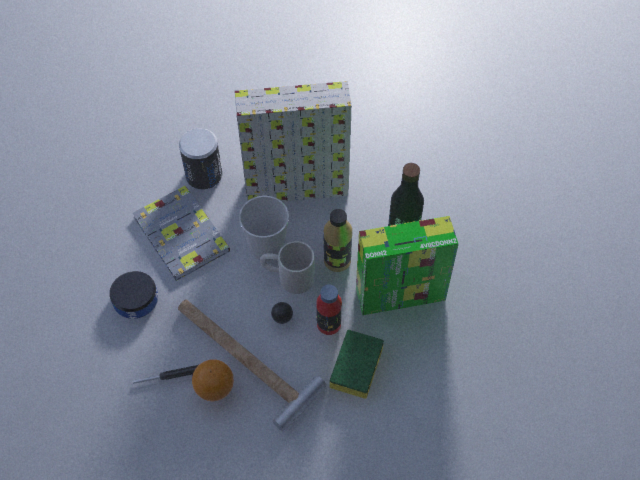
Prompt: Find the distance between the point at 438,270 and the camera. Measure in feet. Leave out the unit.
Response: 5.4

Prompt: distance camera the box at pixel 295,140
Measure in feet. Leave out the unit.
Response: 5.6

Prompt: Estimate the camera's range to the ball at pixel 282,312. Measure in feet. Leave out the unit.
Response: 5.6

